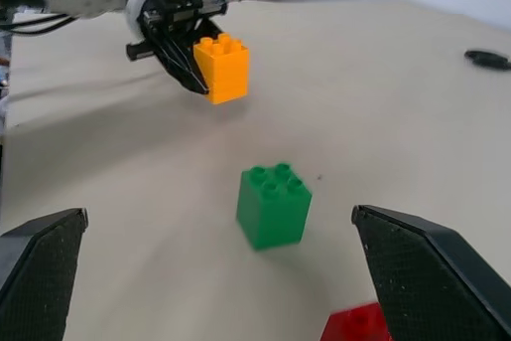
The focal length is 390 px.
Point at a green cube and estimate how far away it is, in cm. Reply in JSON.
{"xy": [274, 207], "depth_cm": 21.1}
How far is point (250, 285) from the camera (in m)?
0.21
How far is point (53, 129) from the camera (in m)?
0.35
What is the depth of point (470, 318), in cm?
6.2
